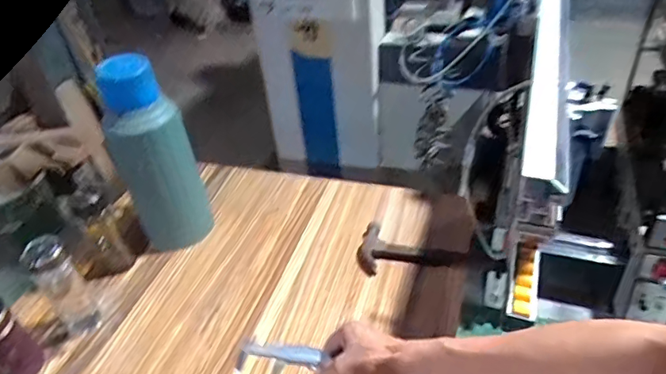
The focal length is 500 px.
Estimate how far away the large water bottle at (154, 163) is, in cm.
102.5
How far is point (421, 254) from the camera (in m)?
1.033
